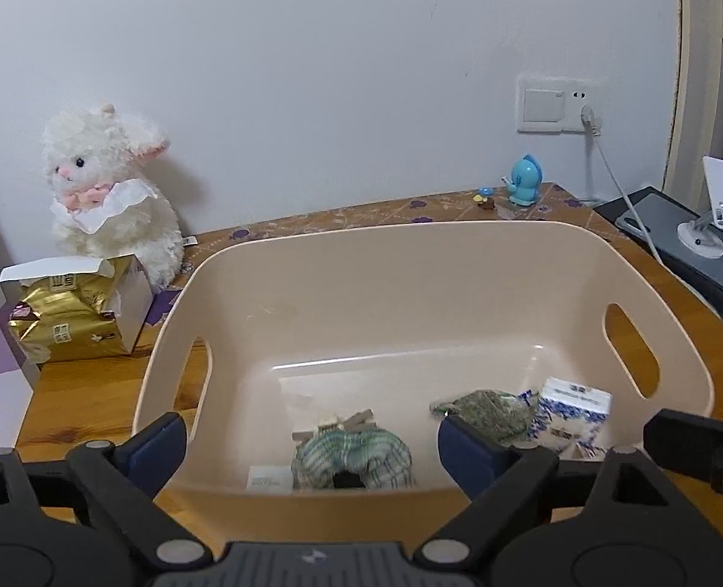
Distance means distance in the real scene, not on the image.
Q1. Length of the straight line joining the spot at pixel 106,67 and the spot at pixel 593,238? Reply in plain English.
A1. The spot at pixel 106,67 and the spot at pixel 593,238 sit about 21.9 inches from each other.

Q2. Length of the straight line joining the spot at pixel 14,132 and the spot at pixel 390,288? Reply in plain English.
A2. The spot at pixel 14,132 and the spot at pixel 390,288 sit about 20.8 inches from each other.

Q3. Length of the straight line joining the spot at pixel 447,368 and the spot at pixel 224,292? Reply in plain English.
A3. The spot at pixel 447,368 and the spot at pixel 224,292 sit about 7.4 inches from each other.

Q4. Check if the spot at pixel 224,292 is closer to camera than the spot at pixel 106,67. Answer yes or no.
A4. yes

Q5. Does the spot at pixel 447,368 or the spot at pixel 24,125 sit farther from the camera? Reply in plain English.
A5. Of the spot at pixel 447,368 and the spot at pixel 24,125, the more distant from the viewpoint is the spot at pixel 24,125.

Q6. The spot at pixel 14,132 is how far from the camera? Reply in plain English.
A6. The distance from the camera to the spot at pixel 14,132 is 17.3 inches.

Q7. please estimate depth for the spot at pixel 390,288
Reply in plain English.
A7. The spot at pixel 390,288 appears at a camera distance of 13.8 inches.

